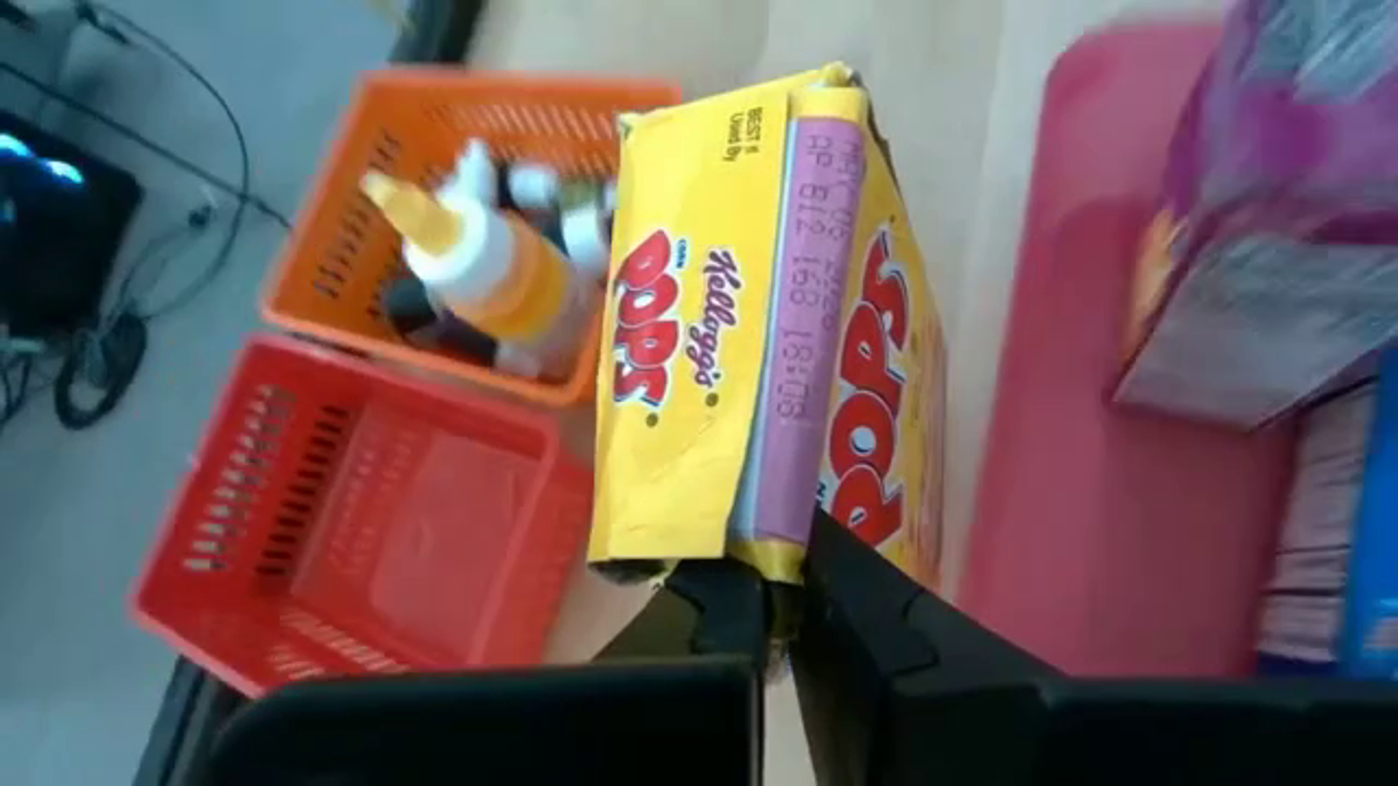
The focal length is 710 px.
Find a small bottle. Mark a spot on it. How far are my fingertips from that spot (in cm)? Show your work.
Where the fingertips would meet: at (770, 524), depth ≈ 11.0 cm
Small bottle: at (496, 274), depth ≈ 19.6 cm
Ahead = object depth - fingertip depth = 19.6 - 11.0 = 8.6 cm
Right of the fingertips ≈ -6.8 cm
Down from the fingertips ≈ -5.4 cm
Distance = sqrt(ahead^2 + right^2 + down^2) = sqrt(8.6^2 + (-6.8)^2 + (-5.4)^2) = 12.2 cm
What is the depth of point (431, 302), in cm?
26.9
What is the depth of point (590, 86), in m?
0.24
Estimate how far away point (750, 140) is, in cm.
9.4
